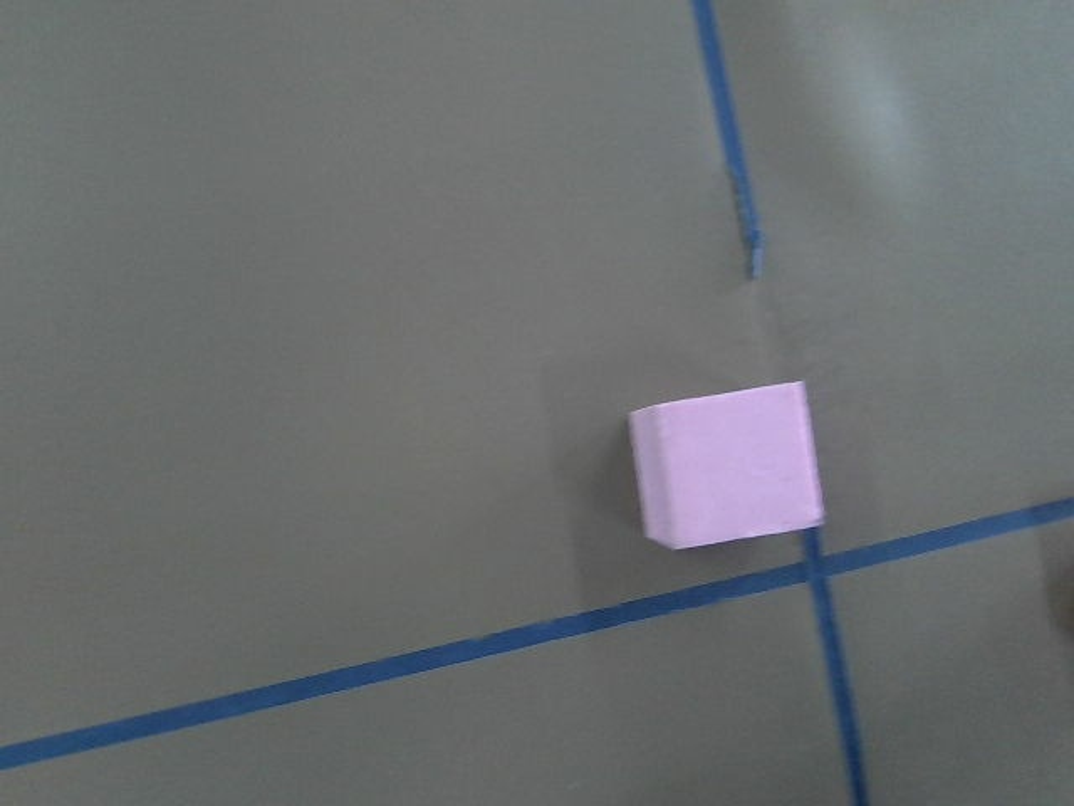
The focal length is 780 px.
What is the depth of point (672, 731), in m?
0.36
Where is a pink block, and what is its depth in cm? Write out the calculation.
Location: (725, 462)
Opposite edges: (714, 394), (737, 537)
Size in the image = √((737 - 714)² + (537 - 394)²) = 145 px
Physical size ≈ 5.3 cm
Distance from the camera = focal length × physical size / size in the image = 780 × 5.3 / 145 = 28.5 cm
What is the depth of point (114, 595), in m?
0.33
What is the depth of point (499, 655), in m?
0.35
